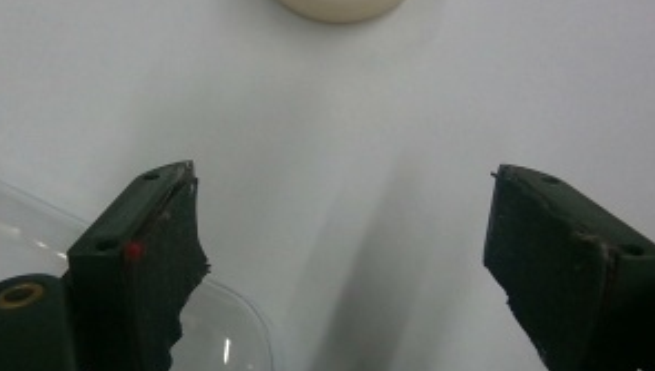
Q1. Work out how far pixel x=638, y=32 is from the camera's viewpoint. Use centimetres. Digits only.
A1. 17.8

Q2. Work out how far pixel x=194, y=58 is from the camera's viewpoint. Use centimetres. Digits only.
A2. 17.5

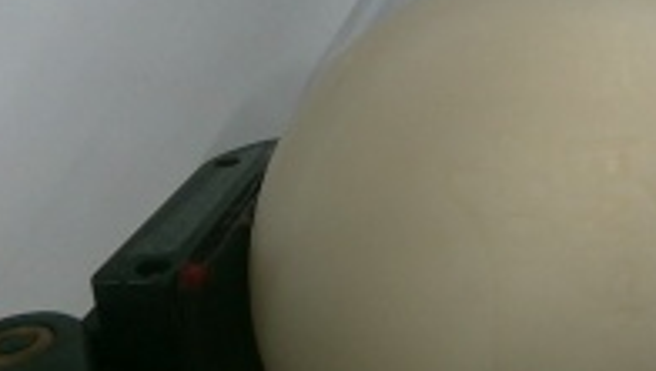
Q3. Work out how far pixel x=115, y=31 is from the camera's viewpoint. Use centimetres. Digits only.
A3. 20.8

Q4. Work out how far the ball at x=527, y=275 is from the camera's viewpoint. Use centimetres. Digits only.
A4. 6.7

